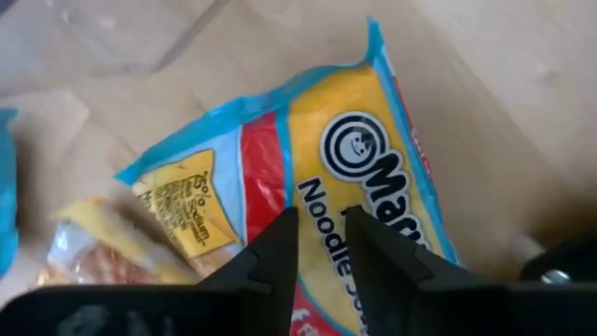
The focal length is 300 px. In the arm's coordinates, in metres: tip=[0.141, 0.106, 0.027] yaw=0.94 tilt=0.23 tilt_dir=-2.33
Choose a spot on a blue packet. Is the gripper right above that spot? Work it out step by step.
Blue packet: at (364, 176)
Spot straight below the gripper: (326, 219)
Offset right in the image ≈ 0.012 m
Offset up in the image ≈ 0.017 m
Image right, in the arm's axes = (cos(yaw), sin(yaw)) = (cos(0.94), sin(0.94)) = (0.590, 0.808)
Image up, in the arm's axes = (-sin(yaw), cos(yaw)) = (-0.808, 0.590)
Move = offset right × image right + offset up × image up = 0.012 × (0.590, 0.808) + 0.017 × (-0.808, 0.590) = (-0.007, 0.020) m
Goal = tip + move = (0.141, 0.106) + (-0.007, 0.020) = (0.134, 0.126) m
Distance to move = √((-0.007)² + 0.020²) = 0.021 m
Lined up (within 0.02 m)? 0.021 ≥ 0.02, so no
